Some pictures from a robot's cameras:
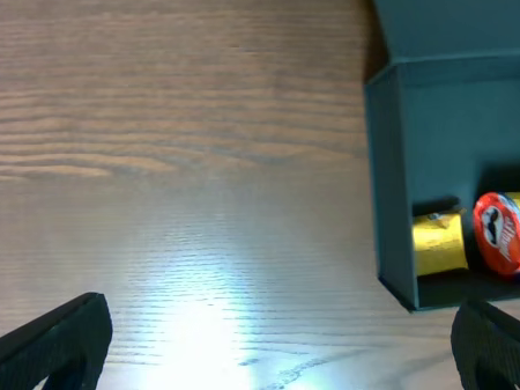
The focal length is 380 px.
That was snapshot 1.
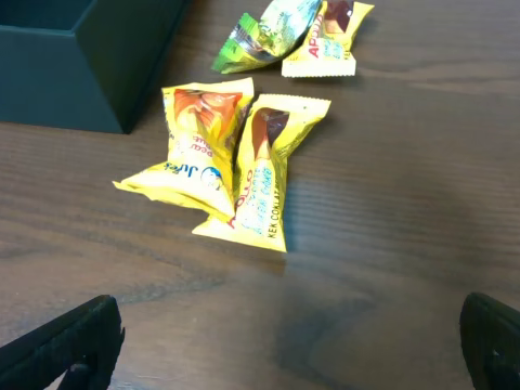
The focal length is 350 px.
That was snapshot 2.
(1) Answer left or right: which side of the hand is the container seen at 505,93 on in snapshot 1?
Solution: right
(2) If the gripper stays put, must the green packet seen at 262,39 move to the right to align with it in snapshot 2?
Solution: Yes
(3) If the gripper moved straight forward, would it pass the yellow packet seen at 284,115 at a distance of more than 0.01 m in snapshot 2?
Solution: Yes
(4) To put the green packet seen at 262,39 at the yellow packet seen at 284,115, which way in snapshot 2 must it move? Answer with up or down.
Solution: down
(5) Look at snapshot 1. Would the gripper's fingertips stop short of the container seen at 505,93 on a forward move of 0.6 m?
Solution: No
